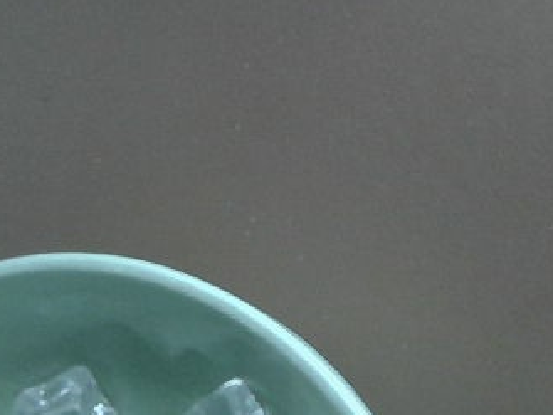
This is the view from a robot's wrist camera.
point x=410, y=133 depth value: 185 mm
point x=405, y=289 range from camera: 184 mm
real distance point x=328, y=222 to point x=405, y=289: 25 mm
point x=251, y=158 range from camera: 196 mm
range to point x=525, y=185: 177 mm
range to point x=242, y=32: 198 mm
